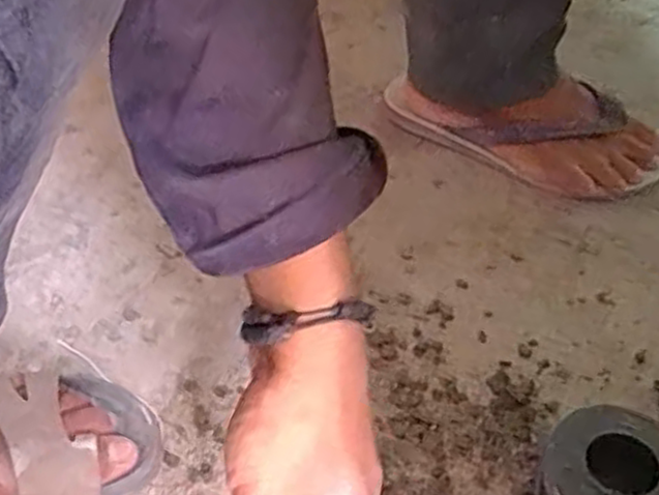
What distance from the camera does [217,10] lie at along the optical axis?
0.952 ft

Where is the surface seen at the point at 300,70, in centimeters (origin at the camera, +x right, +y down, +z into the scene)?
(-1.1, -6.4, 29.5)

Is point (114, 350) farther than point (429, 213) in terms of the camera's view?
No

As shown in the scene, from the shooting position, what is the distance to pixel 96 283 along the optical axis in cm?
62.4

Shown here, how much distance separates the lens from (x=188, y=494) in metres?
0.488

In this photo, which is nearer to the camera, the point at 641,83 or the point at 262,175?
the point at 262,175

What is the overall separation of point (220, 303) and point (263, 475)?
31.4cm

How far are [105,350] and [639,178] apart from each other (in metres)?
0.453

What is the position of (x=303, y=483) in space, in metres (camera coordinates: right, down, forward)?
(-0.010, 0.091, 0.295)

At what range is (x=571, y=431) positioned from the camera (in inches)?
18.30

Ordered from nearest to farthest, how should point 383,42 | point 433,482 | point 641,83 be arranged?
point 433,482 < point 641,83 < point 383,42

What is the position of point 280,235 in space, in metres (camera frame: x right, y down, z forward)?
(-0.018, -0.004, 0.297)

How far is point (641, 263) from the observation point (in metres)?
0.619

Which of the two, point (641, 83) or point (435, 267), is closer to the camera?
point (435, 267)

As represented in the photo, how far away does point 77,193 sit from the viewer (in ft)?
2.268

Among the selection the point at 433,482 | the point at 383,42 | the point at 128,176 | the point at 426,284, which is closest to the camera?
the point at 433,482

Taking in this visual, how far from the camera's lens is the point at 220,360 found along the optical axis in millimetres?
557

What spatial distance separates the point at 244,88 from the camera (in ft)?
0.969

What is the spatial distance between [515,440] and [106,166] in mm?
433

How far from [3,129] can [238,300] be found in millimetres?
356

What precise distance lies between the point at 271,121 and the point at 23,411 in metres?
0.293

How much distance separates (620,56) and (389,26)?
0.239 m

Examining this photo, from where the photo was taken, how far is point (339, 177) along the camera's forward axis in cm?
29.5
